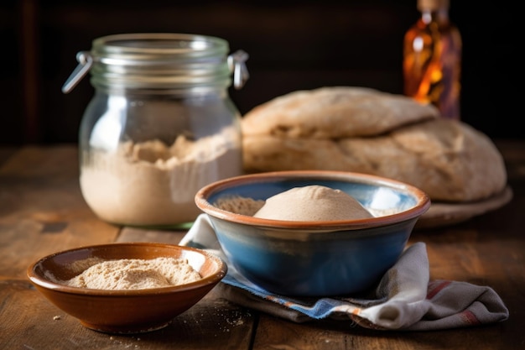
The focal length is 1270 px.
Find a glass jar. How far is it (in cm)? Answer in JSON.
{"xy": [157, 124], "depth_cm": 115.4}
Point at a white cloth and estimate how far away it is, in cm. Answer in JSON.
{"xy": [379, 305], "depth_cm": 88.2}
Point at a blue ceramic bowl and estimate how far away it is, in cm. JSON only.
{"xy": [314, 241], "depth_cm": 89.1}
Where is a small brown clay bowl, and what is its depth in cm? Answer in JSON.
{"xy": [126, 300], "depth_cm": 85.0}
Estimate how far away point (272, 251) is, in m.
0.91
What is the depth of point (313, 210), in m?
0.92
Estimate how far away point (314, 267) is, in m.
0.90
